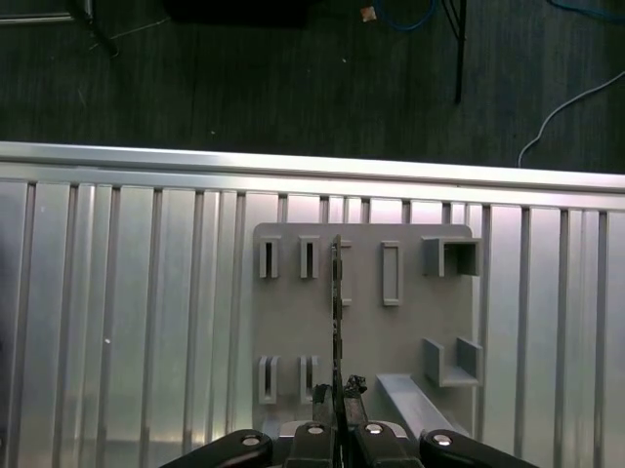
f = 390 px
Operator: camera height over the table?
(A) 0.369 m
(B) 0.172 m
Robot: A
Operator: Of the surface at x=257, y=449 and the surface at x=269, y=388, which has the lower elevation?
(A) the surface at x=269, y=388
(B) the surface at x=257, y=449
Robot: A
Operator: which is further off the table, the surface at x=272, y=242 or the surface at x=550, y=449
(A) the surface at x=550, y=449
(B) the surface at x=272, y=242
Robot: B
